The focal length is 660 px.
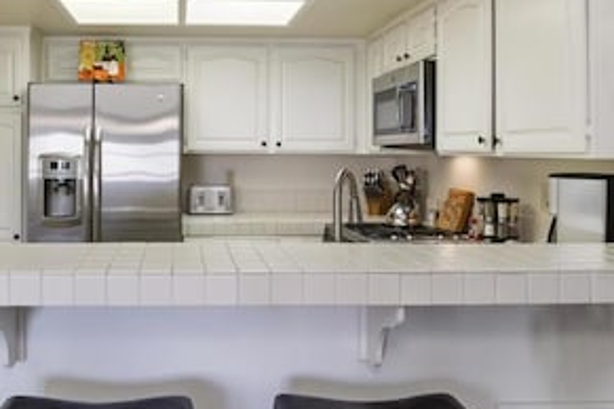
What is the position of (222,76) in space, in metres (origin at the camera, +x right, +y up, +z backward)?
(-0.55, 0.83, -4.16)

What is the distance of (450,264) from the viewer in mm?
1761

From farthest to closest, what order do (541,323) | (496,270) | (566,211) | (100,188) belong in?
(100,188) > (566,211) > (541,323) > (496,270)

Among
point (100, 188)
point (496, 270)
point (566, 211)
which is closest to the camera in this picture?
point (496, 270)

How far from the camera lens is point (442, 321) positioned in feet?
6.52

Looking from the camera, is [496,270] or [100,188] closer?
[496,270]

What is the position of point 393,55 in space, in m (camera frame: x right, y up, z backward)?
(0.47, 0.85, -3.83)

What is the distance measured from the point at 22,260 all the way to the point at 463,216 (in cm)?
261

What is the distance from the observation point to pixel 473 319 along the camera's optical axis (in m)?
2.00

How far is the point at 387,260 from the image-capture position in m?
1.79

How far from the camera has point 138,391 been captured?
1.79 m

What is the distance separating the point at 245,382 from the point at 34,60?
2.72 metres

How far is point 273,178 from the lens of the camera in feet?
15.4

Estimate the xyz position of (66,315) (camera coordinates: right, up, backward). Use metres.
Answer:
(-0.66, -0.30, -1.74)

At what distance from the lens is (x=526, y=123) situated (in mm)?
2469

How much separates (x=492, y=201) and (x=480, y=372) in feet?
4.56

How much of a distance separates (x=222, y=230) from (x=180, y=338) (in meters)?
2.26

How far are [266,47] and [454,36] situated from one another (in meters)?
1.54

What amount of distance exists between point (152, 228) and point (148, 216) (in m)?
0.08

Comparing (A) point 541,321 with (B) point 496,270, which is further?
(A) point 541,321

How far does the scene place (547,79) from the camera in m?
2.32

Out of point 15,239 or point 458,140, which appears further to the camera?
point 15,239

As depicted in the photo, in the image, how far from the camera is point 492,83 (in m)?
2.70
